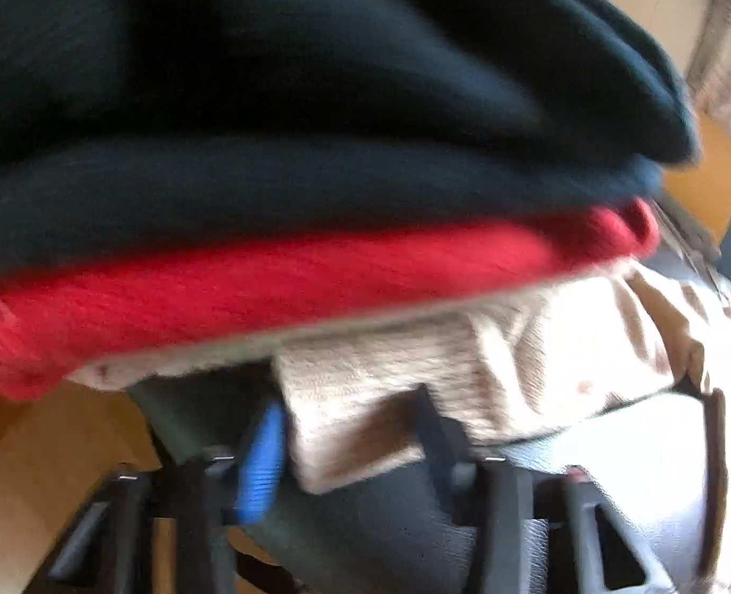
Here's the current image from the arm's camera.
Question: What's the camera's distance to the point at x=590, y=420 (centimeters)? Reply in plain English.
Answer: That's 13.8 cm.

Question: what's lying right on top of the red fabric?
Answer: a dark, navy-looking piece of fabric is on top of the red one.

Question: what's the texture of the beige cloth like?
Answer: knitted, with ribbing

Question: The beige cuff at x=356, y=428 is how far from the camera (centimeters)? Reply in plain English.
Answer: Estimated at 10.7 cm.

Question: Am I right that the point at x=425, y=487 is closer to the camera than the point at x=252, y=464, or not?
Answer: no

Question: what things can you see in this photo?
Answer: there's a stack of dark, red and beige knit clothes on a dark seat-like surface, with the gripper's two fingers in front.

